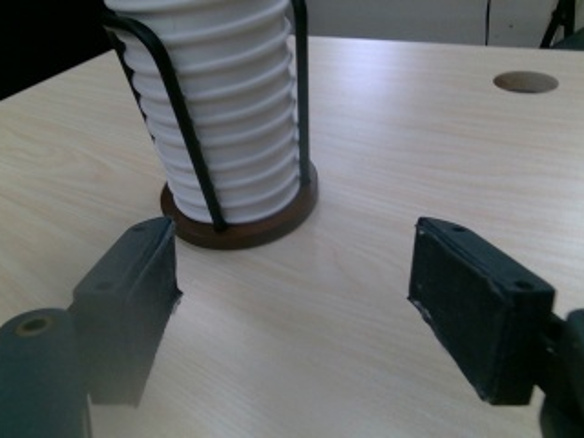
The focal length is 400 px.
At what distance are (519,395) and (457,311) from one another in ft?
0.058

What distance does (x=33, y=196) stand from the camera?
0.300 m

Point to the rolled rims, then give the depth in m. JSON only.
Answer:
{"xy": [227, 148], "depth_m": 0.203}

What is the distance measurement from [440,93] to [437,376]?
0.274 metres

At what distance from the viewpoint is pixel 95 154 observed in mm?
342

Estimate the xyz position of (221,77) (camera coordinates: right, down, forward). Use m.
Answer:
(-0.032, -0.065, 0.179)

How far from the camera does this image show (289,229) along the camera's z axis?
24.0 cm

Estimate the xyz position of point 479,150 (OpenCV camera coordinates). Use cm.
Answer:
(13.2, -4.9, 29.3)

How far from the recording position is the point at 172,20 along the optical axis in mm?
161

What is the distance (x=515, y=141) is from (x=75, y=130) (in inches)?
15.31

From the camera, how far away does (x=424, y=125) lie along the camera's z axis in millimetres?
326

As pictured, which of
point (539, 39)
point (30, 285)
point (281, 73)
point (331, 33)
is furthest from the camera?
point (331, 33)

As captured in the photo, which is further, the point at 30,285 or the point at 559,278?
the point at 30,285

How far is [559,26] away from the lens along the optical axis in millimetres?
1072

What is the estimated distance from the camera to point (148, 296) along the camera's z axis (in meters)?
0.078

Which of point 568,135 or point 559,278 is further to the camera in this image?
point 568,135

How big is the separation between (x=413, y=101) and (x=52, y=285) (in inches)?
12.50

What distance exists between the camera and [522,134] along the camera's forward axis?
0.998 feet
